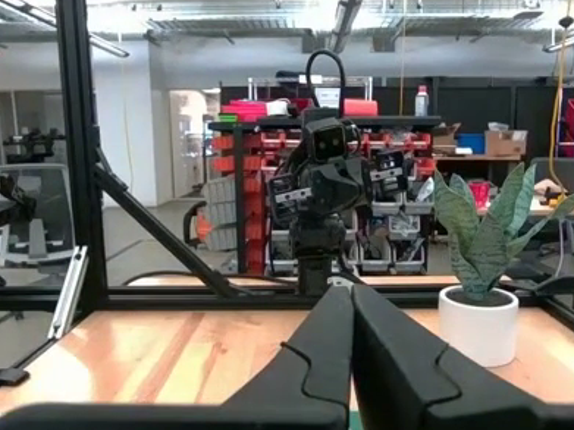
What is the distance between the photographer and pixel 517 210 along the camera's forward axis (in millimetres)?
557

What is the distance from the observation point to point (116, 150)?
4798 millimetres

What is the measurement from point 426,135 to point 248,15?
309.1 centimetres

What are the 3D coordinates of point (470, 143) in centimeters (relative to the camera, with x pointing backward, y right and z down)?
(-354.6, 138.1, -54.0)

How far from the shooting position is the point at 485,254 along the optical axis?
0.553 metres

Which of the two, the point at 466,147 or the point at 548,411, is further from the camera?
the point at 466,147

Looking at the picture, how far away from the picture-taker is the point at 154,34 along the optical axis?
4.742 metres

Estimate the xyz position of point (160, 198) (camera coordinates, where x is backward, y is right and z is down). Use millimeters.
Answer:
(-4824, -1265, -161)

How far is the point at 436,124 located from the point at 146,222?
66.68 inches

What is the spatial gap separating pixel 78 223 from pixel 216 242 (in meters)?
1.950

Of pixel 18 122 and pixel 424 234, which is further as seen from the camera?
pixel 18 122

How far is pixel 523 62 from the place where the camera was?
442.4 centimetres

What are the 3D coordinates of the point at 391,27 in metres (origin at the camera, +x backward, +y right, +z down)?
(-4.471, 0.984, -1.768)

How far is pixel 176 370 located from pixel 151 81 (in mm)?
4639

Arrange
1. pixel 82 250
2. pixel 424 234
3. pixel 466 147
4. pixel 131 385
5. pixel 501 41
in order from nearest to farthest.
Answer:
pixel 131 385 → pixel 82 250 → pixel 424 234 → pixel 466 147 → pixel 501 41

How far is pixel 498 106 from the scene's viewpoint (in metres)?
3.644

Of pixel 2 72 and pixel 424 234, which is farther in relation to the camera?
pixel 2 72

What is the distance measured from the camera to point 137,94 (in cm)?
478.4

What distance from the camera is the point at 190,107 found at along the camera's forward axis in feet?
15.974

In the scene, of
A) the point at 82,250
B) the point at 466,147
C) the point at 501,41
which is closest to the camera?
the point at 82,250

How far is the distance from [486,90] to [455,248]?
352.2 cm

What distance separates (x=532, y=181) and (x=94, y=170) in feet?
1.985

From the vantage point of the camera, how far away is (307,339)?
0.248ft
